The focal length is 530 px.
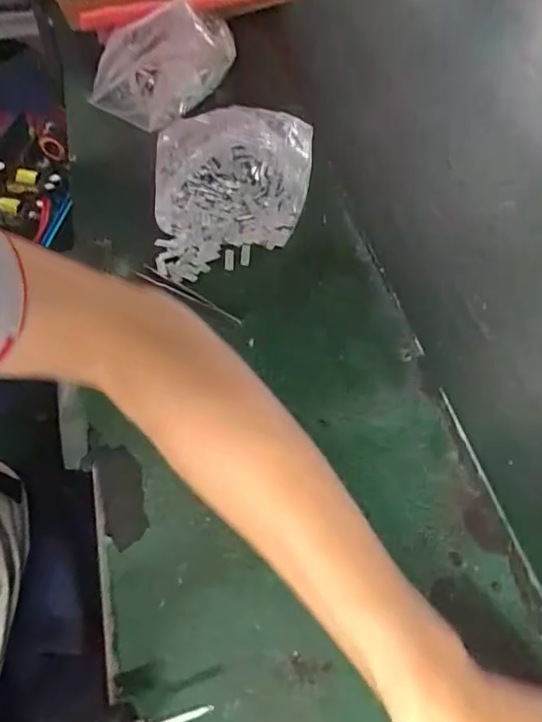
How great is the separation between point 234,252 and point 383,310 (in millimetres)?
155

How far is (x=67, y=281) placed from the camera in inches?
11.08

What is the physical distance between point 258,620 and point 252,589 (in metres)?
0.019

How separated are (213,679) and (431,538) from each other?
17.4 centimetres

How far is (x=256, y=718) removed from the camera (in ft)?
1.054

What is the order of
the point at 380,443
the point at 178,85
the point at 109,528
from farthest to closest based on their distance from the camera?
the point at 178,85
the point at 380,443
the point at 109,528

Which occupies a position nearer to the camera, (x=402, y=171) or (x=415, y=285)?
(x=415, y=285)

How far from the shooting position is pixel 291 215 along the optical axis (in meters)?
0.550

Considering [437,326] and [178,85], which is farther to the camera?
[178,85]

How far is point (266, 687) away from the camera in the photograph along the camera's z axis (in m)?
0.330

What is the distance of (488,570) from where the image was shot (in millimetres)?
368

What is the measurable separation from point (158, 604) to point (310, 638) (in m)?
0.102

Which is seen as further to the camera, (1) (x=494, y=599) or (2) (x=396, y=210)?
(2) (x=396, y=210)

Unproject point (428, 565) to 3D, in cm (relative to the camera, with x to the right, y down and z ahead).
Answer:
(11.1, 14.4, 37.6)

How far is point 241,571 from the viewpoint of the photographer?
0.366 meters

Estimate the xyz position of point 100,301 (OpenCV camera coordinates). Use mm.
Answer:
(-90, -31, 282)

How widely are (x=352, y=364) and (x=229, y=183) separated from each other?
238 millimetres

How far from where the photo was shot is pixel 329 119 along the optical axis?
95.5 cm

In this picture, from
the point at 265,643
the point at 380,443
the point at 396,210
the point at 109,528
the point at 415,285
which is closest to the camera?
the point at 265,643

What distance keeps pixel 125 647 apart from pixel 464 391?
0.349 meters

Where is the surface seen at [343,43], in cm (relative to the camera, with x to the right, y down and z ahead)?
(10.3, -45.0, 75.8)

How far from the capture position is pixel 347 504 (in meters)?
0.273

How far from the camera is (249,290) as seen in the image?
505 mm
